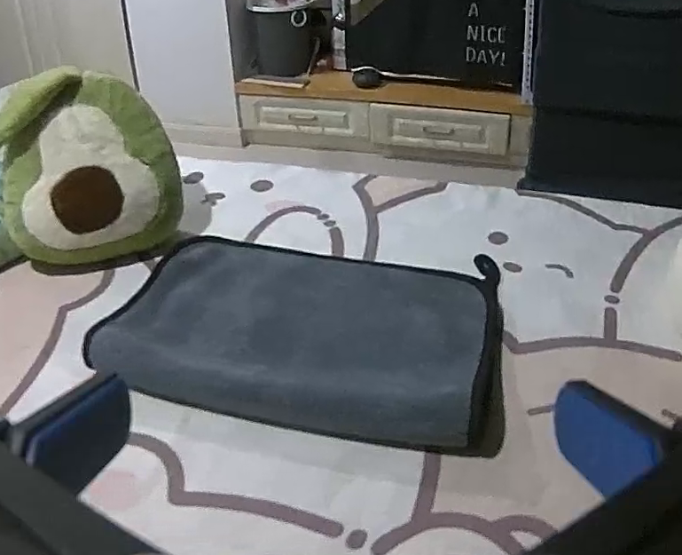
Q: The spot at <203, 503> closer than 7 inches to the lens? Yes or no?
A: No.
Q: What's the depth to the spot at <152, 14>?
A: 88.0 inches.
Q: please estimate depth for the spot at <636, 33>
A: 42.3 inches.
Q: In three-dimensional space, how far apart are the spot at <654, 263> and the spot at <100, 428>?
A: 22.5 inches.
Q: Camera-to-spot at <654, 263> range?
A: 22.6 inches.
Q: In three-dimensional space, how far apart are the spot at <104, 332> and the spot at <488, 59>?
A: 75.4 inches.
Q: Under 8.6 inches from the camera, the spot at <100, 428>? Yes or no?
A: Yes.
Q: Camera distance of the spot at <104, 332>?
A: 19.0 inches.
